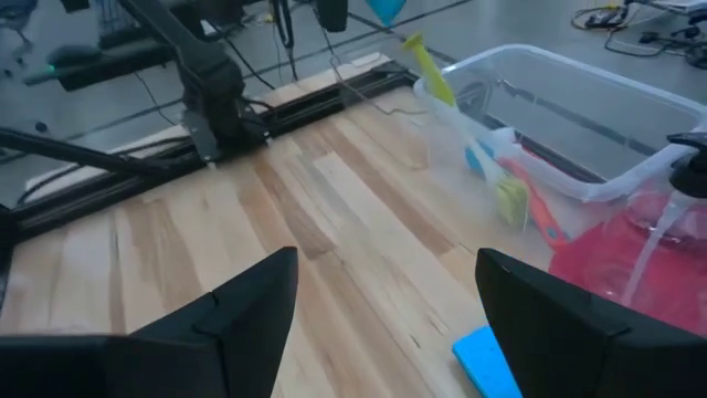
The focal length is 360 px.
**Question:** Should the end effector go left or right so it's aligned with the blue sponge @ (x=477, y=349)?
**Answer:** right

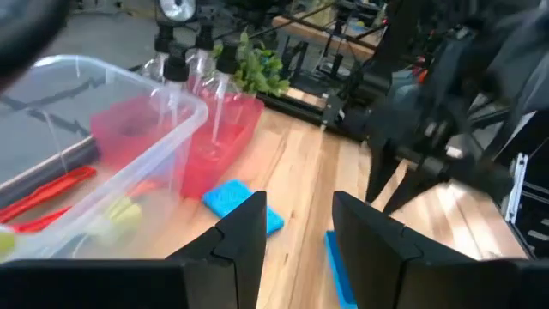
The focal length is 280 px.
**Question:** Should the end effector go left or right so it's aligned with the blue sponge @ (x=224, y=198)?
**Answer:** left

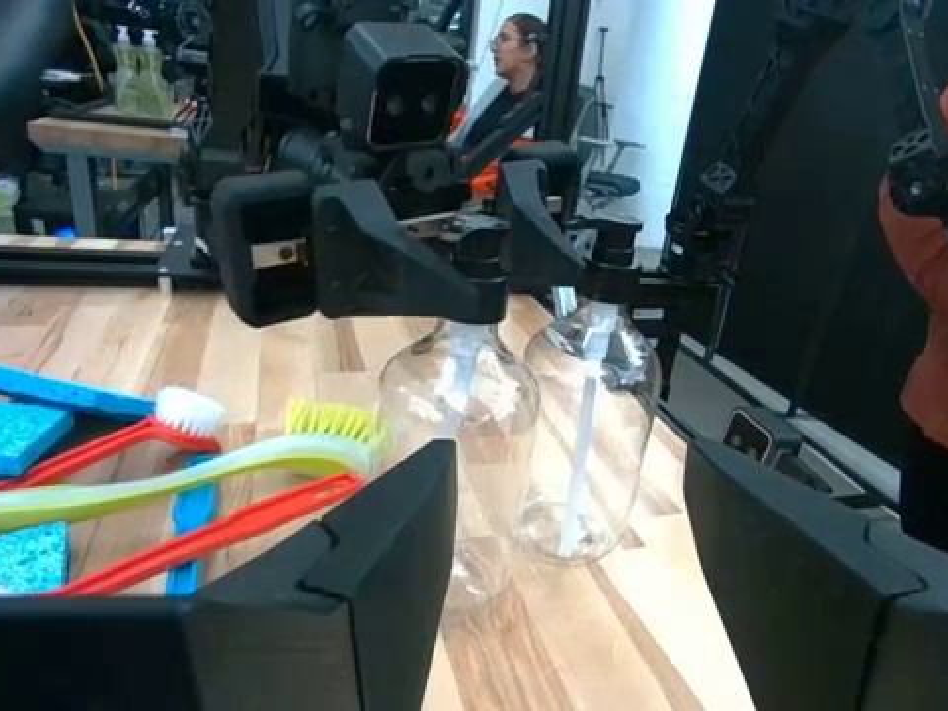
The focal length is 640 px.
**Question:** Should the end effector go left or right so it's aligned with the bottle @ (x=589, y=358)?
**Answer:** right

